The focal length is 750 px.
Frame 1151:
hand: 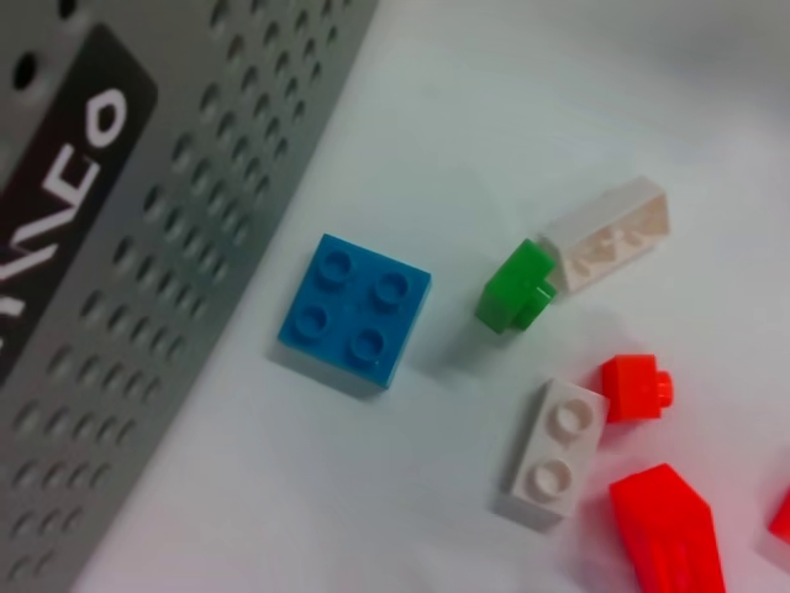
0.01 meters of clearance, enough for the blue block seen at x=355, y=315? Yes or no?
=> No.
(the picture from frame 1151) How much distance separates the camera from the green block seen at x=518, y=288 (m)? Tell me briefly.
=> The green block seen at x=518, y=288 sits 0.172 meters from the camera.
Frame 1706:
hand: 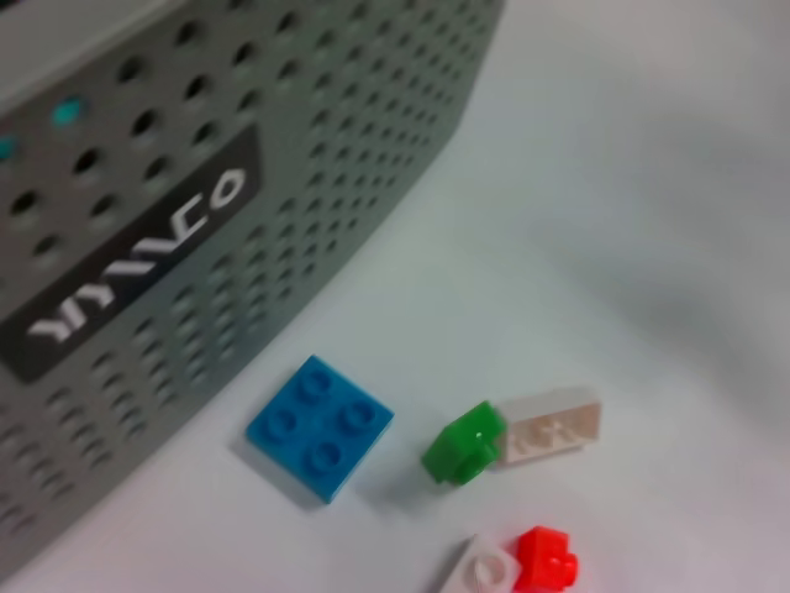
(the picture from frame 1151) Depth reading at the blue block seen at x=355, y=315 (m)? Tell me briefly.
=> In camera coordinates, the blue block seen at x=355, y=315 has a depth of 0.194 meters.
